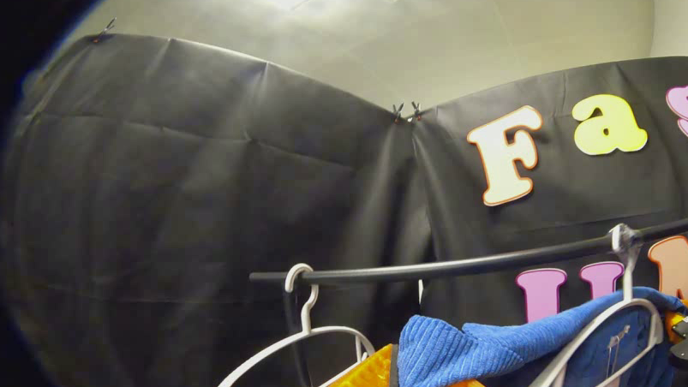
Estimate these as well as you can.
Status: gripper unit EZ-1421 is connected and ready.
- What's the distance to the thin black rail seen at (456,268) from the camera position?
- Roughly 218 mm.
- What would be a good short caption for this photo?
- Clothes rail before a black backdrop
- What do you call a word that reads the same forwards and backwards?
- A palindrome
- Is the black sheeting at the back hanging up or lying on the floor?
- It is hanging up, held by clips along its top edge.
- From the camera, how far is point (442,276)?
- Depth: 224 mm.
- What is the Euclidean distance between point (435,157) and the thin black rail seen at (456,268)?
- Roughly 848 mm in a straight line.
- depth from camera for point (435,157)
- Somewhere near 994 mm.
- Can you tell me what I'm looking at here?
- White hangers and some blue and yellow-orange clothing are on a dark rail, with colourful cut-out letters on black sheeting behind.
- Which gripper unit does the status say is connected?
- The connected gripper unit is EZ-1421.
